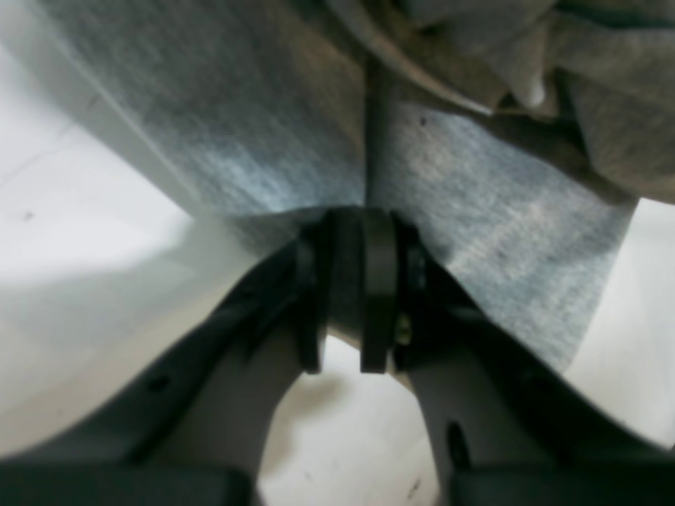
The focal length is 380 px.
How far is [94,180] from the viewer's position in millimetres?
94

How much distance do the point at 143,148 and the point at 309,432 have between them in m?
0.09

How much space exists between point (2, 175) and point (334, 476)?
123 mm

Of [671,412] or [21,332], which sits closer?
[21,332]

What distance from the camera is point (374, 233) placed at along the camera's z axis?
9.1cm

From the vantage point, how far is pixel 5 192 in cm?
8.9

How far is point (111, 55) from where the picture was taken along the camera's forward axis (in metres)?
0.08

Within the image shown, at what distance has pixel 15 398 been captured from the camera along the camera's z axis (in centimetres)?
9.4

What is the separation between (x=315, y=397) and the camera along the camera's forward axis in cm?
11.9

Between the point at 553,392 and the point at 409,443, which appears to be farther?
the point at 409,443

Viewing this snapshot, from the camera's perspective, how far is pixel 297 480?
12.0cm

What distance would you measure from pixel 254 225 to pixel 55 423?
69 millimetres

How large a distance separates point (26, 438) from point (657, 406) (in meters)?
0.25

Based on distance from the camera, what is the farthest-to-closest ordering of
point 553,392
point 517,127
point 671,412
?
point 671,412 > point 517,127 > point 553,392

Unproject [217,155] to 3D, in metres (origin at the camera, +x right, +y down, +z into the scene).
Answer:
(-0.029, -0.024, 0.095)

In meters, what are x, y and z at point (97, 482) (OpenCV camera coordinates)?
(-0.025, 0.024, 0.041)

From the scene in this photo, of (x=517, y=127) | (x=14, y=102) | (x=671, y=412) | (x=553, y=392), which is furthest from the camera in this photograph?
(x=671, y=412)

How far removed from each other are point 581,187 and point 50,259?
0.16 m

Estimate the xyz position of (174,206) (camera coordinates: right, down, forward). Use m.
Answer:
(-0.041, -0.012, 0.099)

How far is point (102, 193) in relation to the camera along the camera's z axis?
0.311 ft

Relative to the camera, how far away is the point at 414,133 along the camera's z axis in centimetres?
11.6

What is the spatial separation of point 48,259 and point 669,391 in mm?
258
